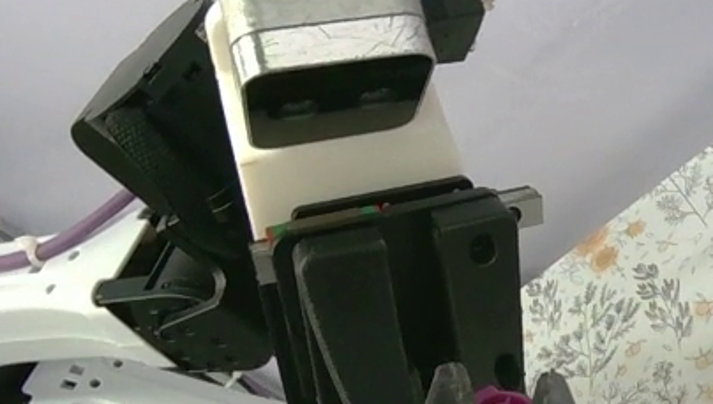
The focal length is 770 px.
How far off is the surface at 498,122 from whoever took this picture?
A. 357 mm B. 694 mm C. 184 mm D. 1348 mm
B

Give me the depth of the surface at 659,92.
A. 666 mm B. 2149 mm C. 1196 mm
A

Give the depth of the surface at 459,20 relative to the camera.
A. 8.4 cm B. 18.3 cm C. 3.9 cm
B

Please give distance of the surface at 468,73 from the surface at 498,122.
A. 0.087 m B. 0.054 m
B

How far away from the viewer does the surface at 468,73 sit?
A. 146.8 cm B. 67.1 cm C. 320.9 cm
B

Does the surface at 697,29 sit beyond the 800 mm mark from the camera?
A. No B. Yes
A

